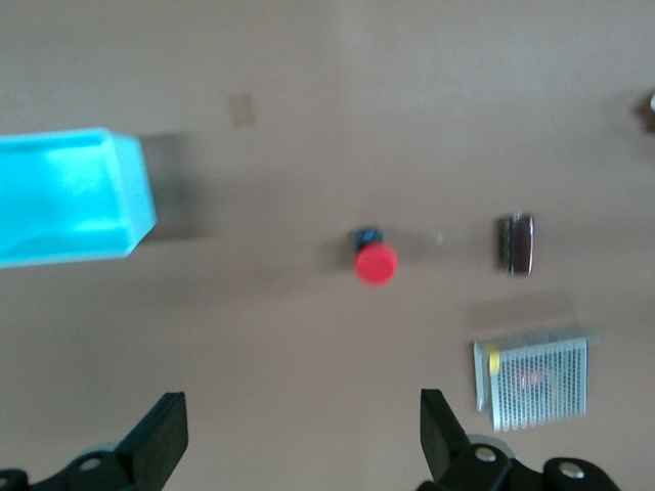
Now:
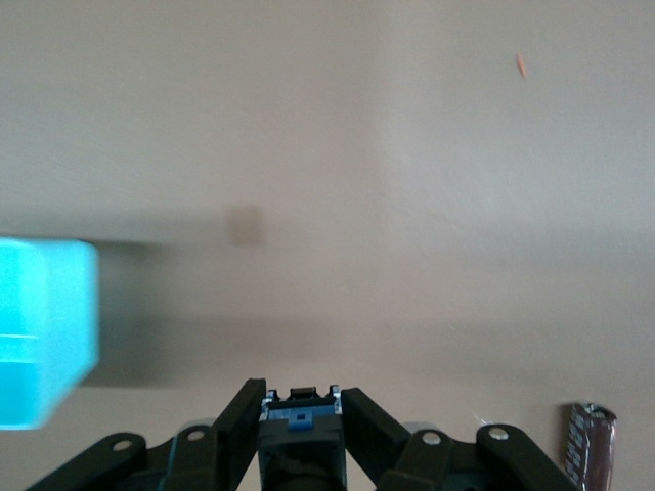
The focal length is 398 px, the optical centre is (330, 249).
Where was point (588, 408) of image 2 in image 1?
[516, 218]
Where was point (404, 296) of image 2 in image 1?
[367, 148]
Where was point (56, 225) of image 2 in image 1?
[109, 128]
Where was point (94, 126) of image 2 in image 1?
[120, 48]
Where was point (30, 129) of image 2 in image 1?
[76, 57]
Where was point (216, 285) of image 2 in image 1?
[229, 158]
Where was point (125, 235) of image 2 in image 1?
[158, 129]
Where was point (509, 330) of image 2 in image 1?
[450, 165]
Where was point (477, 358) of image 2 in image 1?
[428, 189]
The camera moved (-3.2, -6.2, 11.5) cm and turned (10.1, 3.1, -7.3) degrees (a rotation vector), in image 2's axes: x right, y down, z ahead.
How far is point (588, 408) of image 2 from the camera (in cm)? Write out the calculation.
Match in image 1: (516, 218)
Lens distortion: small
Corrected for the turn = (516, 218) rotated by (-10.1, -3.1, 7.3) degrees = (490, 310)
Disparity in x = 490 - 588 = -98 px
Pixels from centre = 490 - 330 = 160 px
Depth = (focal length * move right - pixels from centre * move ahead) / disparity = (398 * (-3.2) - 160 * 11.5) / (-98) = (-1273.6 - 1840) / (-98) = -3113.6 / (-98) = 31.8 cm
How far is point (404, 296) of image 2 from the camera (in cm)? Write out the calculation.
Match in image 1: (367, 148)
Lens distortion: small
Corrected for the turn = (367, 148) rotated by (-10.1, -3.1, 7.3) degrees = (352, 224)
Disparity in y = 224 - 296 = -72 px
Pixels from centre = 224 - 249 = -25 px
Depth = (focal length * move down - pixels from centre * move ahead) / disparity = (398 * (-6.2) - (-25) * 11.5) / (-72) = (-2467.6 - (-287.5)) / (-72) = -2180.1 / (-72) = 30.3 cm
